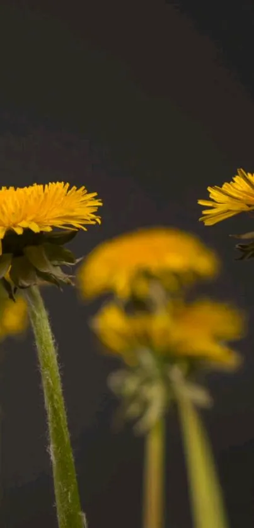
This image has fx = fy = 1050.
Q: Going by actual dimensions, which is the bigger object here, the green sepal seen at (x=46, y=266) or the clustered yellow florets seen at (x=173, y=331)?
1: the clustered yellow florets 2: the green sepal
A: 1
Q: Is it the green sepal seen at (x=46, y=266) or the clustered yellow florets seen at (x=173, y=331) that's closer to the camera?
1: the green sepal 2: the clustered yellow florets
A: 1
